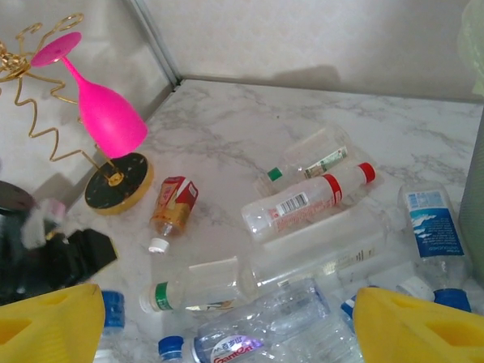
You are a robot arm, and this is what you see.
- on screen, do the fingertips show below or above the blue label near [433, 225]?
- Below
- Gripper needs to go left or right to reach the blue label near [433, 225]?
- Right
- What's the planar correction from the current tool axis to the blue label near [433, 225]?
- Right by 23.2 cm, down by 12.6 cm
